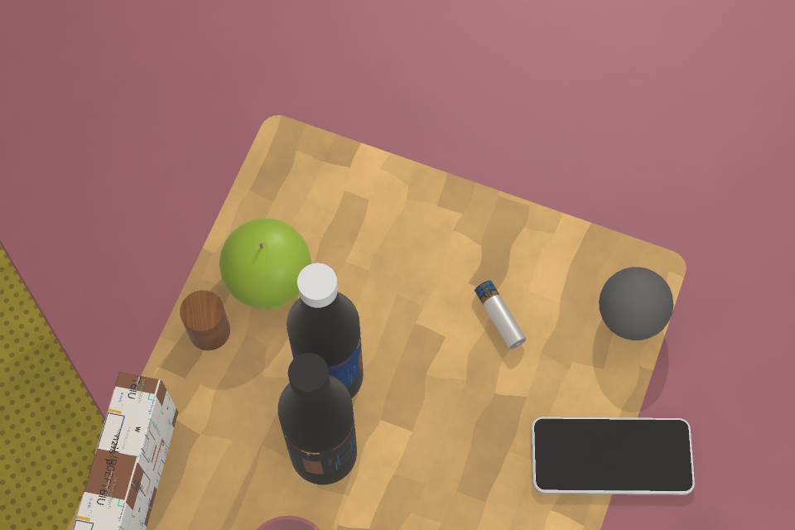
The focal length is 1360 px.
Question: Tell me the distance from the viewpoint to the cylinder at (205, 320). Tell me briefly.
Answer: 1.20 meters, roughly.

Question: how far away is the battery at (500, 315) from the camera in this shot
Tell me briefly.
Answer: Approximately 1.24 meters.

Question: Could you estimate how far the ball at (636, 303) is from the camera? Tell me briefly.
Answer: Roughly 1.20 meters.

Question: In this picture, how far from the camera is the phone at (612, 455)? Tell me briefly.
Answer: Around 1.20 meters.

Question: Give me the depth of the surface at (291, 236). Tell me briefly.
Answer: Close to 1.22 meters.

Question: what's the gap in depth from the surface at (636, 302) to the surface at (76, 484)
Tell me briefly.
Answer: It's 0.93 meters deeper.

